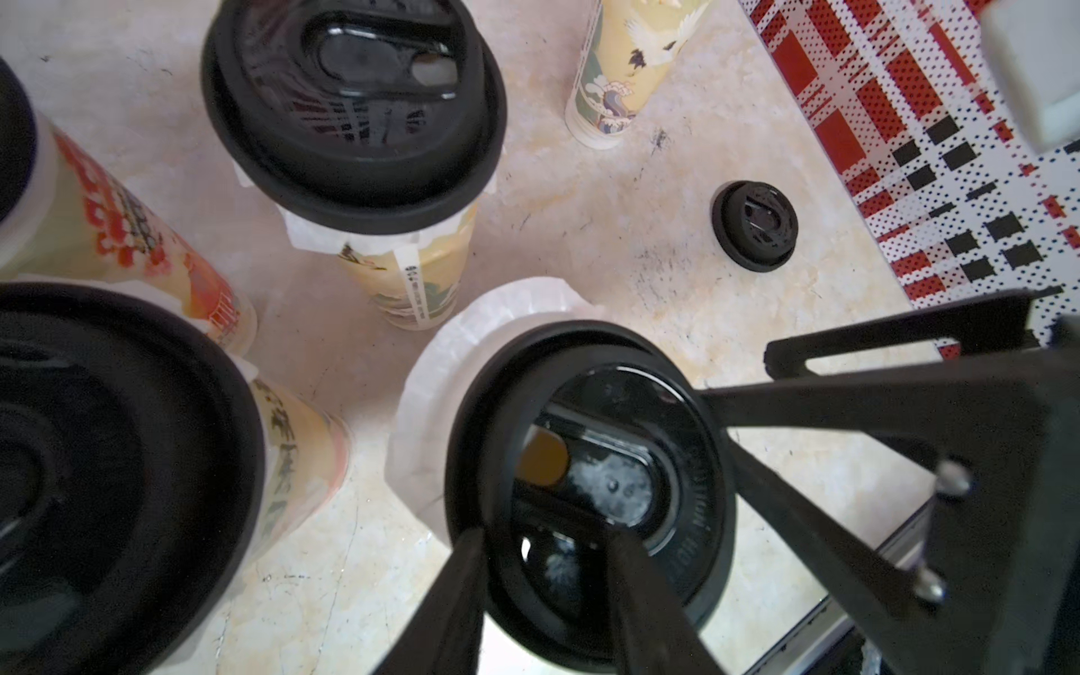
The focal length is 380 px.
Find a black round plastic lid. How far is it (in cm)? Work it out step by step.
Location: (755, 221)
Edges: (727, 186), (784, 262)
Apparent size = √((784 − 727)² + (262 − 186)²) = 95 px
Actual size ≈ 8.9 cm
Depth = focal length × actual size ÷ apparent size = 380 × 8.9 ÷ 95 = 35.6 cm
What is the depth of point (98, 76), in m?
0.266
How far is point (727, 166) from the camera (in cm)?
39.4
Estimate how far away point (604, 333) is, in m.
0.112
